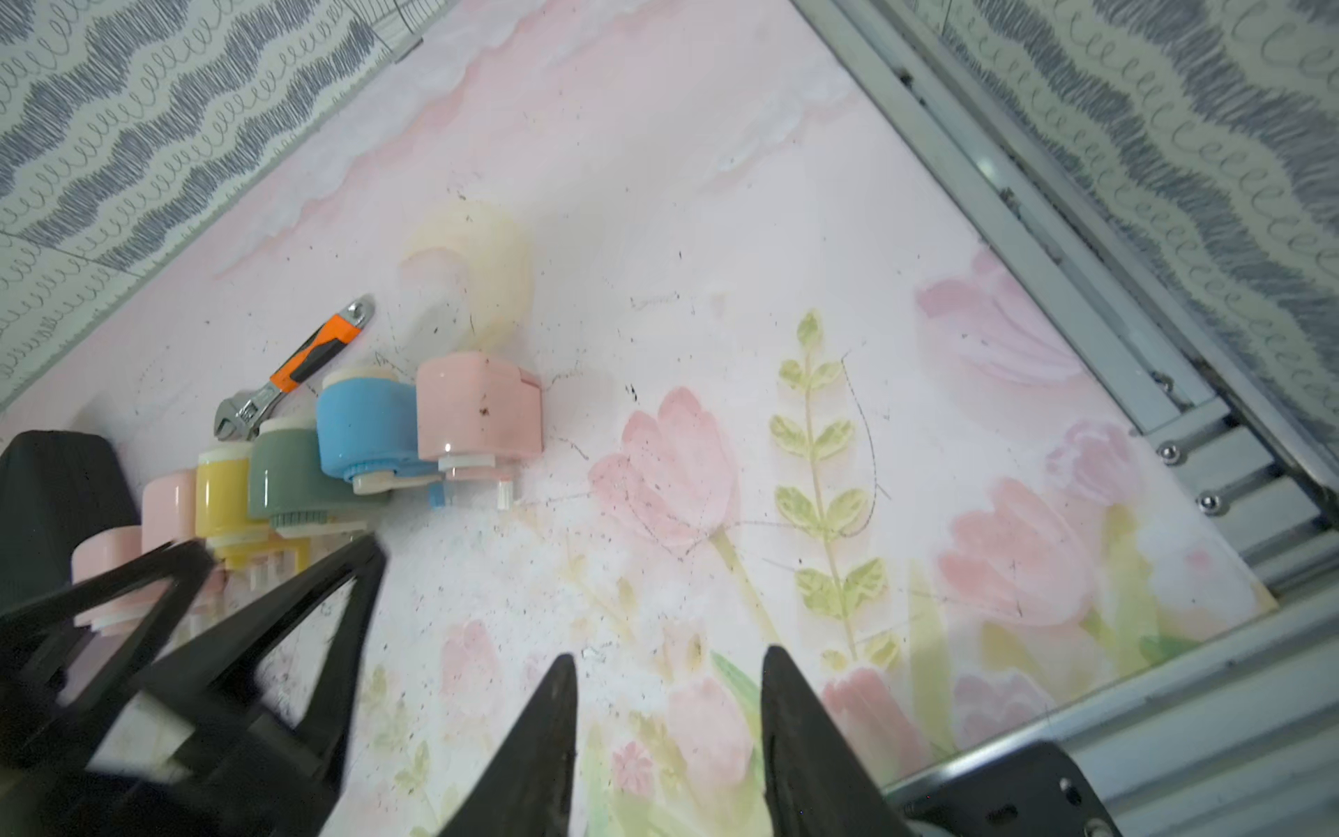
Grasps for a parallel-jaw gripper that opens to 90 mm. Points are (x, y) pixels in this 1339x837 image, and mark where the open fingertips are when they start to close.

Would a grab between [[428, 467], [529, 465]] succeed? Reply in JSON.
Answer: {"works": true}

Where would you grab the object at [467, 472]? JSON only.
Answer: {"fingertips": [[484, 487], [495, 353]]}

